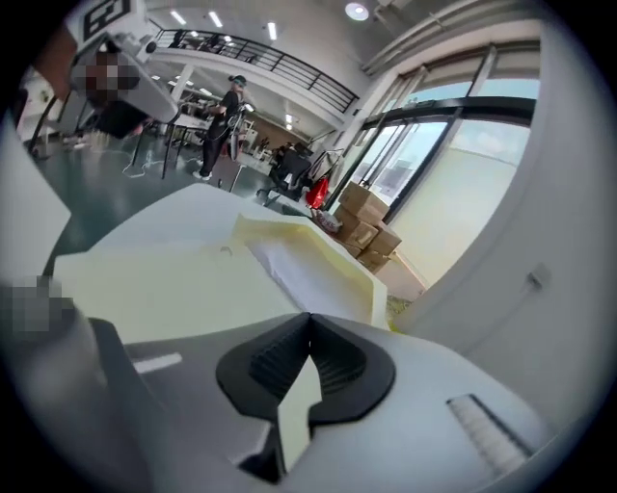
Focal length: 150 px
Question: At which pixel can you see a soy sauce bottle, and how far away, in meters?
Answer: no soy sauce bottle in view

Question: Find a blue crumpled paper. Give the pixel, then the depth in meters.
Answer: not in view

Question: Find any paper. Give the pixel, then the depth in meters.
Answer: x=308, y=275, 0.30 metres

